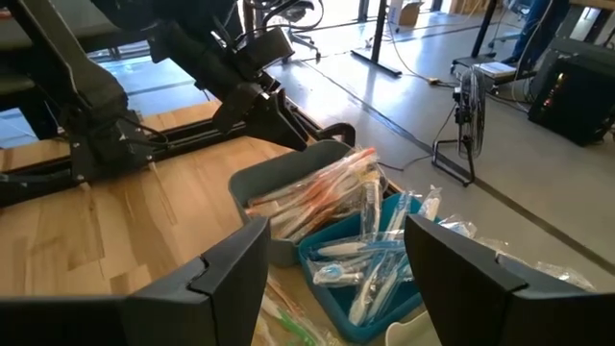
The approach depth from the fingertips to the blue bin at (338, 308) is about 5.8 in.
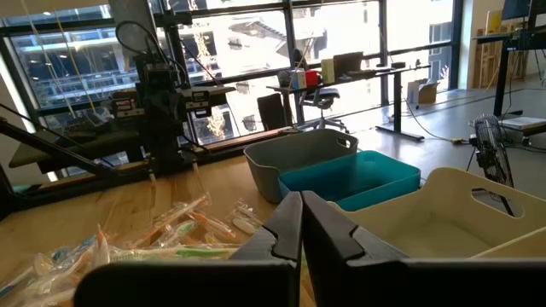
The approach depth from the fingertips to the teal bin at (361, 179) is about 13.8 in.
